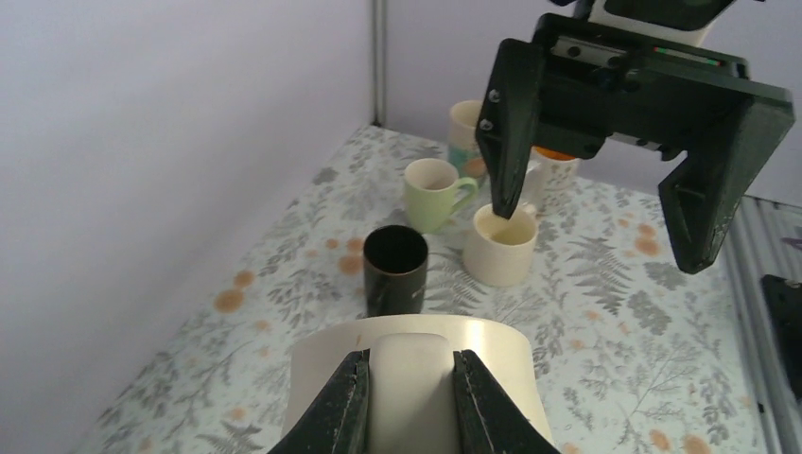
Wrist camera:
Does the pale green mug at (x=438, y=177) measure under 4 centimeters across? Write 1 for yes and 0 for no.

0

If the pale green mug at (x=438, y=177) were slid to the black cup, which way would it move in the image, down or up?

Down.

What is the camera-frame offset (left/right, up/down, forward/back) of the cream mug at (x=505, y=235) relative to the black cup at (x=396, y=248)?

16 centimeters right / 1 centimeter up / 6 centimeters forward.

